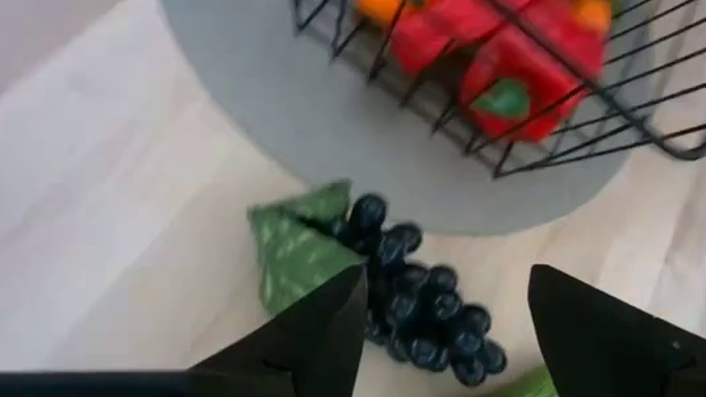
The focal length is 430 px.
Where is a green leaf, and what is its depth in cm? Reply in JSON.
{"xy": [504, 101], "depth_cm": 25.0}
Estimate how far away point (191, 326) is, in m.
0.21
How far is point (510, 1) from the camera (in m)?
0.23
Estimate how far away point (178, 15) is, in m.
0.23
